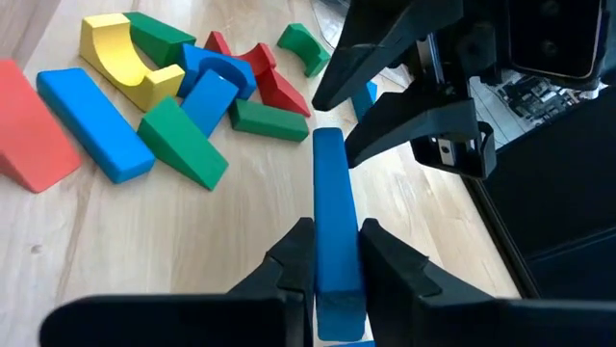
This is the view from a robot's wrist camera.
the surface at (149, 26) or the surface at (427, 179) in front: the surface at (149, 26)
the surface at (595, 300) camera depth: 106.2 cm
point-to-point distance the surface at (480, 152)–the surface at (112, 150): 21.9 cm
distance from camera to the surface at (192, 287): 17.6 cm
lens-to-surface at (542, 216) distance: 122.0 cm
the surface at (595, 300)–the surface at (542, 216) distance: 31.5 cm
